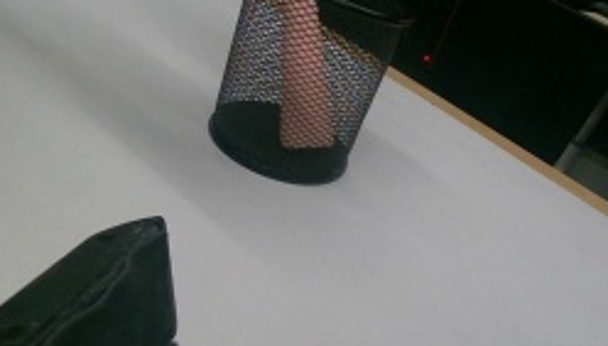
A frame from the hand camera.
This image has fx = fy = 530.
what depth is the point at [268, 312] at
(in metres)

Depth: 0.203 metres.

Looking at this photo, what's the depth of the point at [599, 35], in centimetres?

I'd estimate 101.3 centimetres.

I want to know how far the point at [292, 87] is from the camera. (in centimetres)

The point at [292, 87] sits about 26.4 centimetres away.

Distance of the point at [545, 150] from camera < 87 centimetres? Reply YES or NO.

NO

